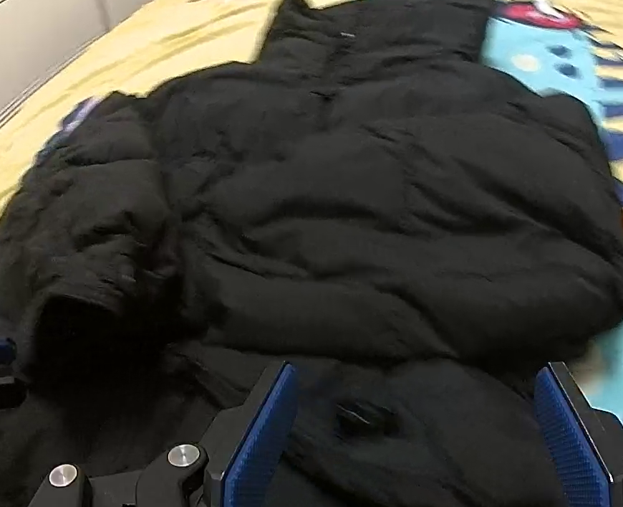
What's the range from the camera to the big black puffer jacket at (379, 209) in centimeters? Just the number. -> 23.6
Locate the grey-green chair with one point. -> not in view
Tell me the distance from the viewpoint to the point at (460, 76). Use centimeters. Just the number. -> 34.3
